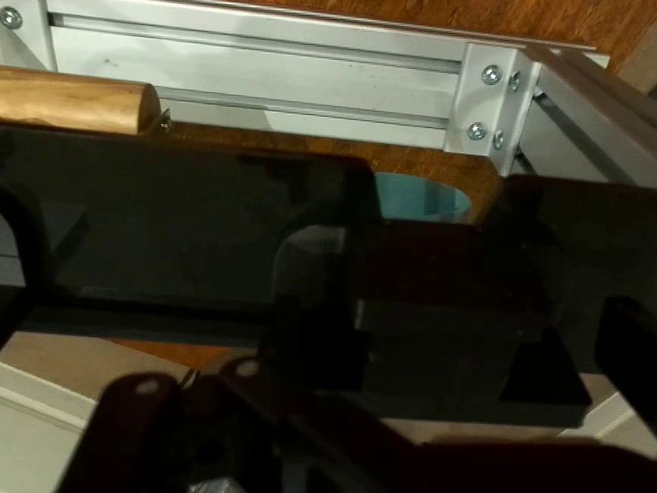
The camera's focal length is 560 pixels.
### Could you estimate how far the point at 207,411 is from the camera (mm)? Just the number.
111

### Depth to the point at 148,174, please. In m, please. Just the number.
0.172

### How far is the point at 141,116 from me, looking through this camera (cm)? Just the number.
26.8

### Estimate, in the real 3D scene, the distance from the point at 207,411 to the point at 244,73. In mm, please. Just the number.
311

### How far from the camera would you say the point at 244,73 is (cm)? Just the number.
38.1

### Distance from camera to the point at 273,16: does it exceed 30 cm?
yep

